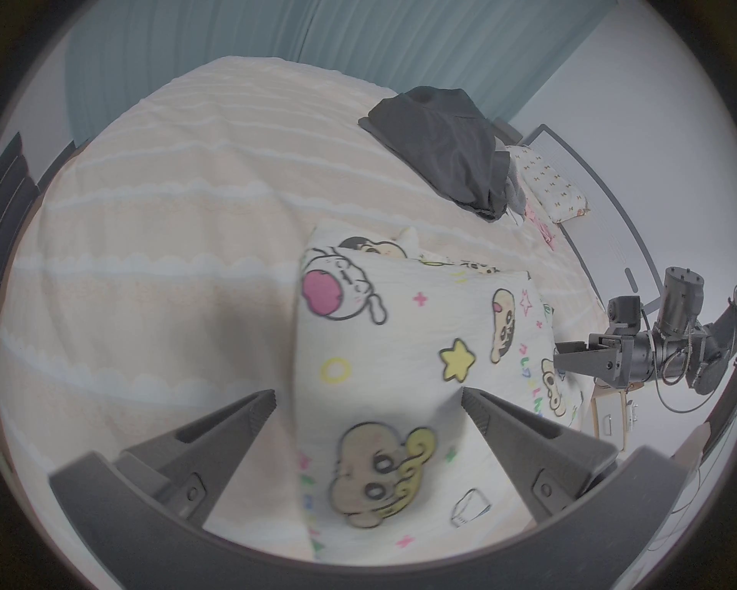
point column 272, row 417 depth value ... 0.087 meters
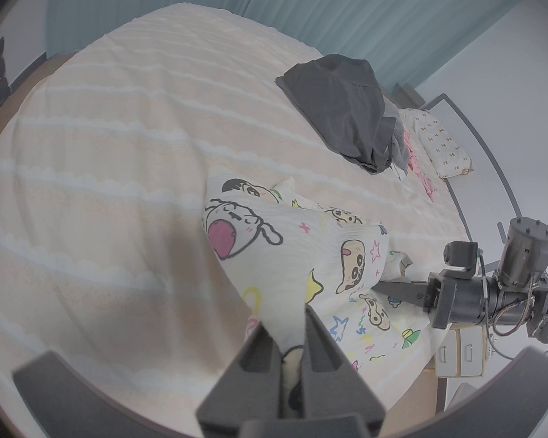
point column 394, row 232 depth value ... 0.293 meters
